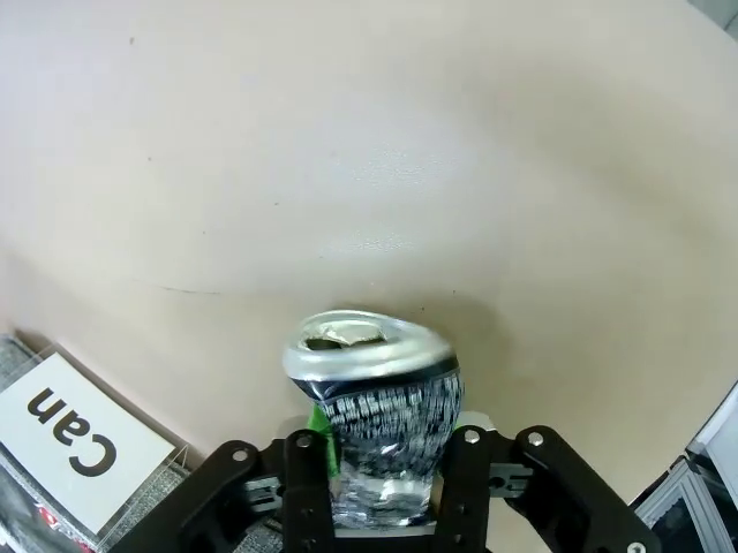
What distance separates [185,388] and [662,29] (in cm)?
26.2

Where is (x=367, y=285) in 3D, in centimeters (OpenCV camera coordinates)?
(-0.1, 0.0, 15.4)

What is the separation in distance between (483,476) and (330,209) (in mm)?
102

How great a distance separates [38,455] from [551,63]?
0.974ft

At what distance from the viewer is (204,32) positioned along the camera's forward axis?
139mm

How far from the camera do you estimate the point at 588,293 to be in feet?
0.437

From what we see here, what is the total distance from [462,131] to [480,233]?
0.114ft

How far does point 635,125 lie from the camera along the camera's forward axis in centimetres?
11.2

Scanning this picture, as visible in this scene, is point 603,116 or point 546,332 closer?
point 603,116

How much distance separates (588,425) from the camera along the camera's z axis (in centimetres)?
14.8

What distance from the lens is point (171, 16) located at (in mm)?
140

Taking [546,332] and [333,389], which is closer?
[333,389]

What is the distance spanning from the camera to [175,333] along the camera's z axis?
188mm

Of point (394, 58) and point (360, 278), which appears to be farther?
point (360, 278)

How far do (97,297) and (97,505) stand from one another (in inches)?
4.46

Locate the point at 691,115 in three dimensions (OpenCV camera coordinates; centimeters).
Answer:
(11.0, -5.8, 10.4)

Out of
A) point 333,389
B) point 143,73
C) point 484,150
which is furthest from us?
point 143,73

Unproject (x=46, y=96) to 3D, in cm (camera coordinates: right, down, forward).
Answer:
(-18.7, -10.9, 17.1)

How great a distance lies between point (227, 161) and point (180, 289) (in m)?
0.065

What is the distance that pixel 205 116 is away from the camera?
150 millimetres

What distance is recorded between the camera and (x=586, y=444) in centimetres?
15.0

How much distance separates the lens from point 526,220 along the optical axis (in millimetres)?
132

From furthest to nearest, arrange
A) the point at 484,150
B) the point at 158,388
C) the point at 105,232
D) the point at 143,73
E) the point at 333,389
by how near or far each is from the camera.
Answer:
the point at 158,388 > the point at 105,232 > the point at 143,73 > the point at 484,150 > the point at 333,389
